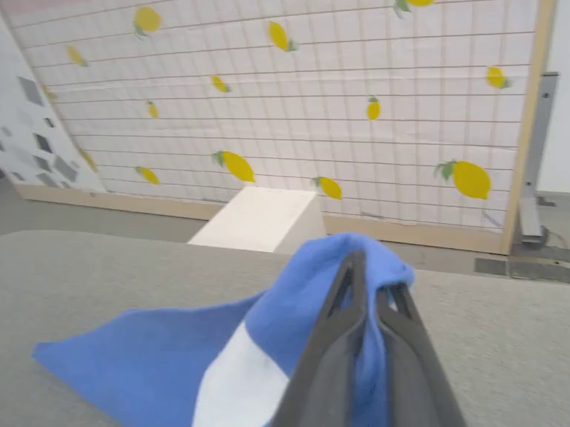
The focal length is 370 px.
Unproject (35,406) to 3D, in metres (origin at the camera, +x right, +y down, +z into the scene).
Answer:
(-0.194, 0.152, 0.311)

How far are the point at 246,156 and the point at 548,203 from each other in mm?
829

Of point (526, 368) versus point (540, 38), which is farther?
point (540, 38)

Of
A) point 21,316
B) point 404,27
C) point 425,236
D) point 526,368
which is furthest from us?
point 425,236

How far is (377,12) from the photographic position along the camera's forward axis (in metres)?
0.643

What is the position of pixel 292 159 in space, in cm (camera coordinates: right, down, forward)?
(2.1, -13.3, 92.5)

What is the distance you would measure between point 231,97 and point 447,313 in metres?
0.751

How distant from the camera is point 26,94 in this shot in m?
1.224

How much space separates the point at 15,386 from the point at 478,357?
378mm

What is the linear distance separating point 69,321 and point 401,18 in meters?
0.657

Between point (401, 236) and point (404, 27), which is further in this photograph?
point (401, 236)

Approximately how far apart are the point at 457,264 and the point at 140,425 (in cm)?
75.2

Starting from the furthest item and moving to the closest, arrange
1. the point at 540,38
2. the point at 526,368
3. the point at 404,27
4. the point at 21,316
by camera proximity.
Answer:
the point at 404,27 > the point at 540,38 > the point at 21,316 > the point at 526,368

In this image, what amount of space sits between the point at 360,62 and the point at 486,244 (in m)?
0.503

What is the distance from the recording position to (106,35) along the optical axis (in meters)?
0.955

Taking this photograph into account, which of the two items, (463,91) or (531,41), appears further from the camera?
(463,91)

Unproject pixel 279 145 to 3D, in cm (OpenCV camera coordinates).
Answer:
(-1.1, -16.5, 91.8)

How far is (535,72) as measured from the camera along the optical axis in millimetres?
566

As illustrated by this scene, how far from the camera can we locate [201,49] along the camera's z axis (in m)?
0.857

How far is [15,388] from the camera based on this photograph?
333 mm

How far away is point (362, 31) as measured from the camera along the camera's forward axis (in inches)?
26.48

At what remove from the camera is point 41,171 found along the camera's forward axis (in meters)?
1.468

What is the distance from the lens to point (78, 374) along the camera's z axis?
31.5cm
